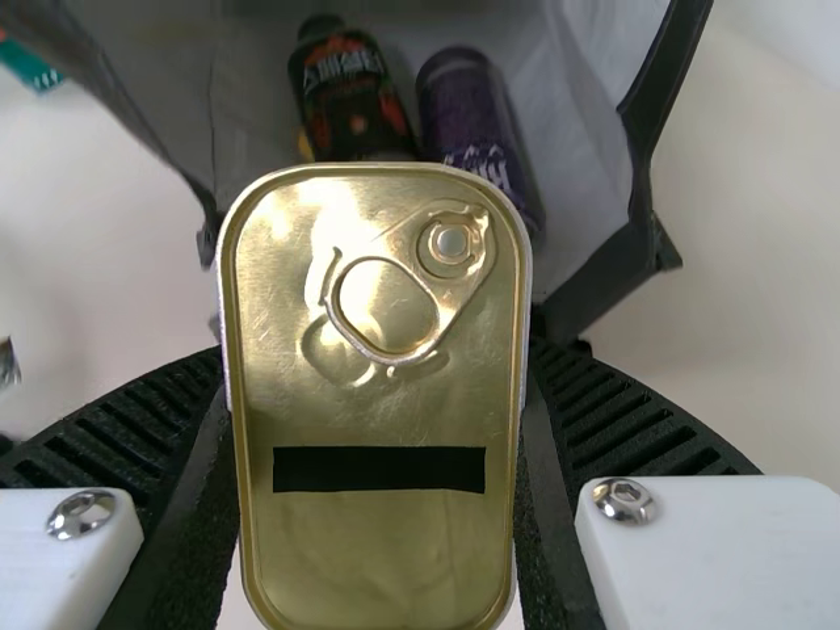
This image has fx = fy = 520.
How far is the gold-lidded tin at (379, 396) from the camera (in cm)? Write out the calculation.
Physical size ~ 5.3 cm
Endpoints: (231, 396), (523, 396)
Size in pixels = 523 - 231 = 292 px
Depth = focal length * physical size / size in pixels = 520 * 5.3 / 292 = 9.4 cm
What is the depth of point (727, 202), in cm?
32.3
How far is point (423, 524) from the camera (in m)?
0.097
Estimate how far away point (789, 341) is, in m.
0.282
